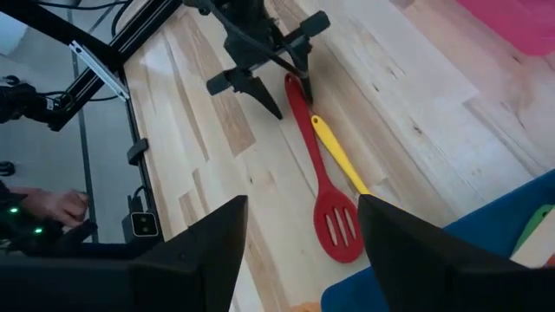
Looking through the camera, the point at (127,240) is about 44.4cm away.
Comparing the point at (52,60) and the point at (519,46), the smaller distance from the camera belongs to the point at (519,46).
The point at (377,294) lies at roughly 29.5cm from the camera.
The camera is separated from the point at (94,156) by 223.1cm.
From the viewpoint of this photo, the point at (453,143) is 30.4cm away.
